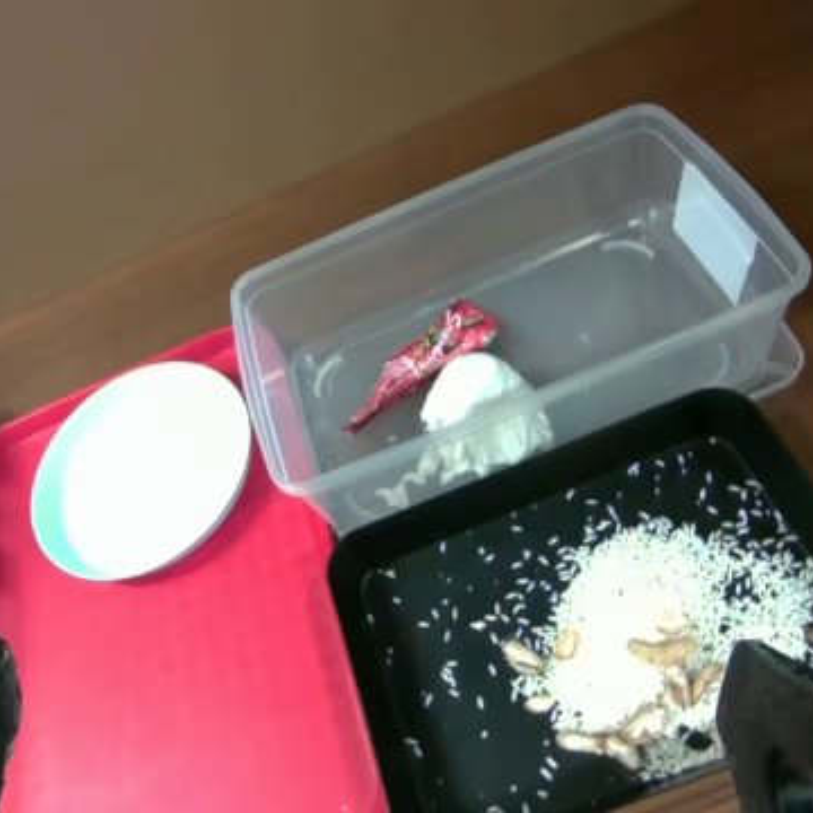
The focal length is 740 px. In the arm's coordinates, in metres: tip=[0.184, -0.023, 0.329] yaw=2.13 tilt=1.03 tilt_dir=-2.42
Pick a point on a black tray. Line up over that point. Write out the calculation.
Black tray: at (461, 753)
Going straight down, the gripper lands: below the image
Offset right in the image ~ -0.043 m
Offset up in the image ~ 0.039 m
Image right, in the arm's axes = (cos(yaw), sin(yaw)) = (cos(2.13), sin(2.13)) = (-0.531, 0.848)
Image up, in the arm's axes = (-sin(yaw), cos(yaw)) = (-0.848, -0.531)
Move = offset right * image right + offset up * image up = -0.043 * (-0.531, 0.848) + 0.039 * (-0.848, -0.531) = (-0.010, -0.057) m
New position = tip + move = (0.184, -0.023) + (-0.010, -0.057) = (0.174, -0.080) m
Distance to move = sqrt((-0.010)**2 + (-0.057)**2) = 0.058 m
Lined up before the move (within 0.02 m)? 0.058 >= 0.02, so no
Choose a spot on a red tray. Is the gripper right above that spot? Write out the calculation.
Red tray: at (190, 703)
Going straight down, the gripper lands: below the image
Offset right in the image ~ -0.213 m
Offset up in the image ~ 0.073 m
Image right, in the arm's axes = (cos(yaw), sin(yaw)) = (cos(2.13), sin(2.13)) = (-0.531, 0.848)
Image up, in the arm's axes = (-sin(yaw), cos(yaw)) = (-0.848, -0.531)
Move = offset right * image right + offset up * image up = -0.213 * (-0.531, 0.848) + 0.073 * (-0.848, -0.531) = (0.051, -0.219) m
New position = tip + move = (0.184, -0.023) + (0.051, -0.219) = (0.235, -0.242) m
Distance to move = sqrt(0.051**2 + (-0.219)**2) = 0.225 m
Lined up (within 0.02 m)? 0.225 >= 0.02, so no
